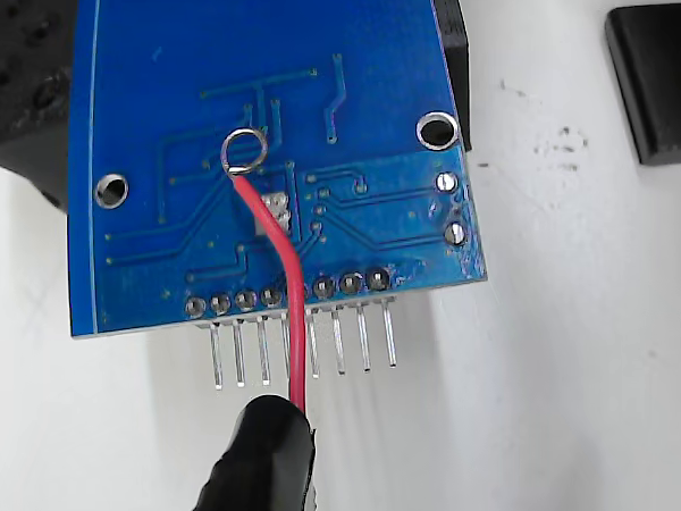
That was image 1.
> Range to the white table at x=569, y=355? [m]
Roughly 0.219 metres from the viewpoint.
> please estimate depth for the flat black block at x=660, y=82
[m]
Close to 0.220 metres.
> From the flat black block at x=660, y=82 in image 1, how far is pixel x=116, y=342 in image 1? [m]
Best guess: 0.193 metres.
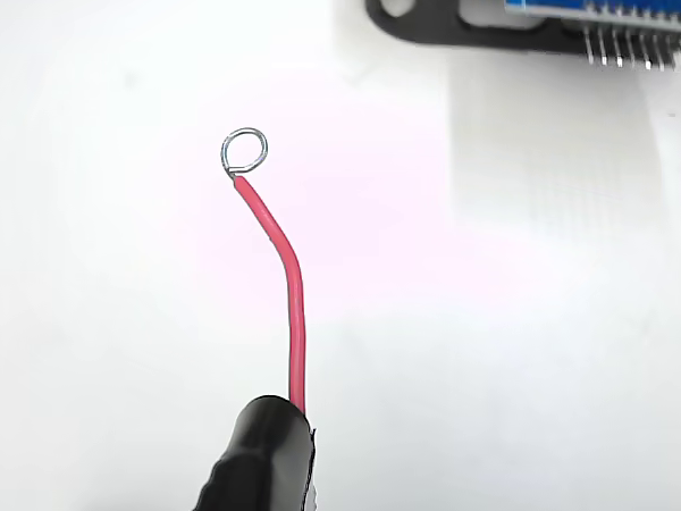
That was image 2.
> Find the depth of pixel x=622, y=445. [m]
Looks like 0.253 metres.
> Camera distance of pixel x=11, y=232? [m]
Approximately 0.321 metres.
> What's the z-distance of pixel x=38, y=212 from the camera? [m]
Looks like 0.324 metres.
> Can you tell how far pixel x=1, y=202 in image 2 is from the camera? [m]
Looks like 0.329 metres.
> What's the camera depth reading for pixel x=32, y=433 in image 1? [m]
Approximately 0.243 metres.
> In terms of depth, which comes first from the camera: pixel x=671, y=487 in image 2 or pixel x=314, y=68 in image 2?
Pixel x=671, y=487 in image 2 is nearer the lens.
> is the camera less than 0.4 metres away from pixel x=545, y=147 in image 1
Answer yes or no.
Yes
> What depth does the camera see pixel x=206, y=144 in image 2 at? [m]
0.333 metres, roughly.
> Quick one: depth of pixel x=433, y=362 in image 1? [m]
Looks like 0.225 metres.
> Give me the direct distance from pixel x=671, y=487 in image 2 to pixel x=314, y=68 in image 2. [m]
I'd say 0.237 metres.
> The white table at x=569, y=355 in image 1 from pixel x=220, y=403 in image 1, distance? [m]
I get 0.105 metres.
